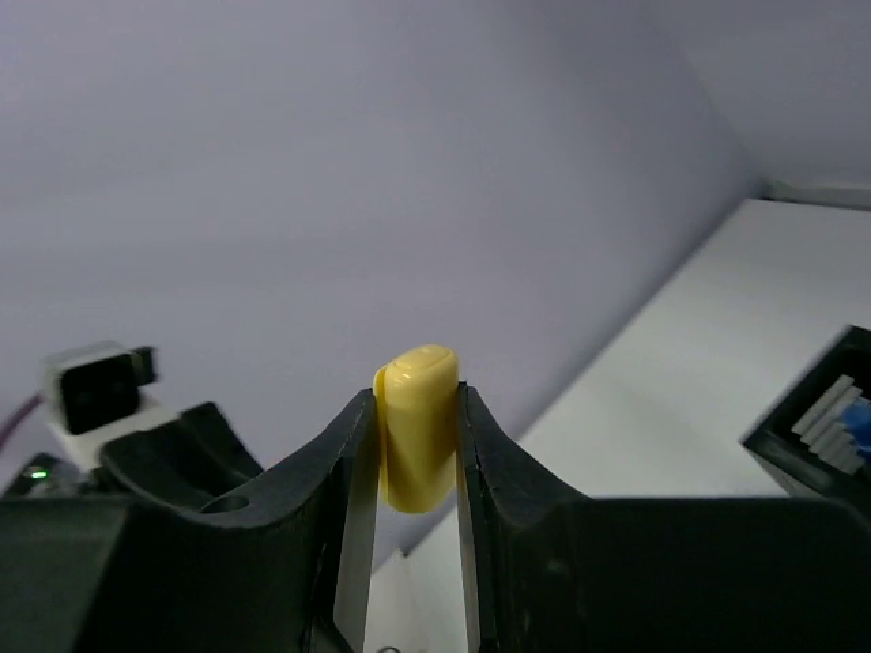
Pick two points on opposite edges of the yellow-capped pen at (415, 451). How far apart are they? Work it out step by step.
Actual span ≈ 4.4 cm
Endpoints: (415, 348), (415, 512)
Span in pixels = 512 - 348 = 164 px
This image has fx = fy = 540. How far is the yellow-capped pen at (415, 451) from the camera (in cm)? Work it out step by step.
Distance = focal length * actual span / span in pixels = 540 * 4.4 / 164 = 14.5 cm
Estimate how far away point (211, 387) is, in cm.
65.3
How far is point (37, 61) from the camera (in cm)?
52.2
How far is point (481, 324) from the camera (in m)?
0.696
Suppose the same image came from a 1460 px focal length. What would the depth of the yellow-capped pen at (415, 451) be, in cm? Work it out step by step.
Distance = focal length * actual span / span in pixels = 1460 * 4.4 / 164 = 39.2 cm
